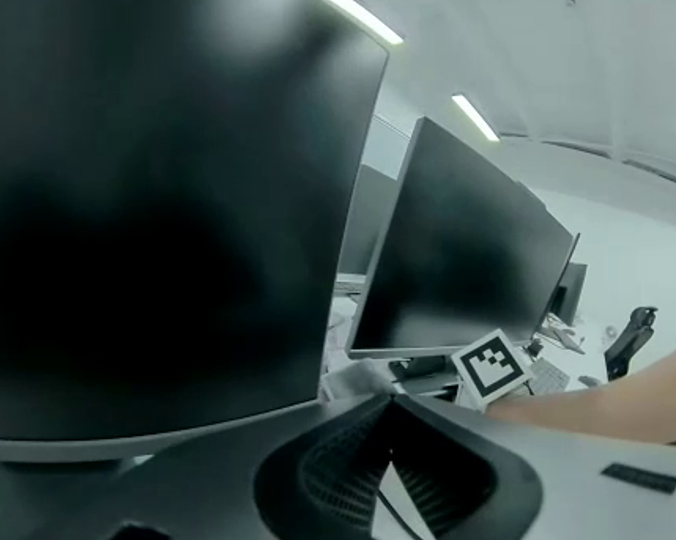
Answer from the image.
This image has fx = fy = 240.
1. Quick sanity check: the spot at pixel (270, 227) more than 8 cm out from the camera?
yep
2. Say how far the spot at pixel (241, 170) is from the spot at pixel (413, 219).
20.7 cm
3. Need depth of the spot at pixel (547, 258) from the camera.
41.3 cm
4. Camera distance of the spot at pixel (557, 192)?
285.6 cm
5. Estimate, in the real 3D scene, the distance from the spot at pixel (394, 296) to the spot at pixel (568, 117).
442.4 cm
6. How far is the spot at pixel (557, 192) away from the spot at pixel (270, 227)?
472.1 cm
